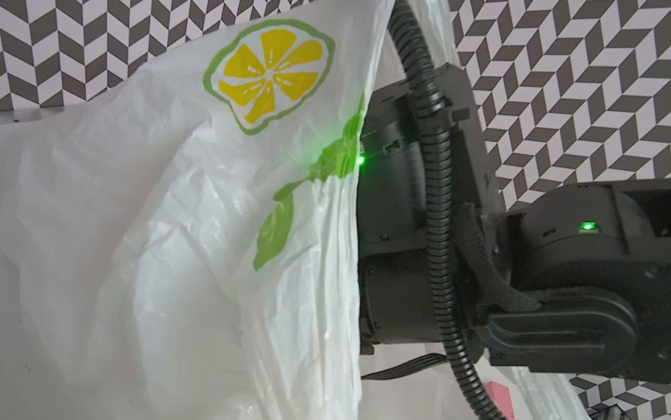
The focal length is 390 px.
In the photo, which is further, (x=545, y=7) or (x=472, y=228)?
(x=545, y=7)

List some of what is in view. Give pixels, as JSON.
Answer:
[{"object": "plastic bag", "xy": [183, 287]}]

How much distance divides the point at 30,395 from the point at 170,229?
24.1 centimetres

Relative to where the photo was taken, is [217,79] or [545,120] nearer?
[217,79]

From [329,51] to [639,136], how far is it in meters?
0.514

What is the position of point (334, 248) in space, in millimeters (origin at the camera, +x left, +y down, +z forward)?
(0, 10, 99)

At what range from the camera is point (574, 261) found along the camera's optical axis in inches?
5.78

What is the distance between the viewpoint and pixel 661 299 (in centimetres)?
13.9

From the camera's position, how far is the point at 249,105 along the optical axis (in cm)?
14.6

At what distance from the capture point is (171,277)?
11.7 centimetres

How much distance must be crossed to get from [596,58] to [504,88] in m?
0.100

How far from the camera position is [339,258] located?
99mm

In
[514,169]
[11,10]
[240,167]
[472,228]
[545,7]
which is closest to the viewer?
[240,167]

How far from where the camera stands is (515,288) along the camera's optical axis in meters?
0.159

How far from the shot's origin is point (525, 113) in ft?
1.847

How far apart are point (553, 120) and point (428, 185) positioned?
47.8 cm

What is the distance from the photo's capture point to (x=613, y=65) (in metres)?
0.503

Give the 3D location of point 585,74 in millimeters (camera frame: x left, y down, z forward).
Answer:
(-299, -147, 519)
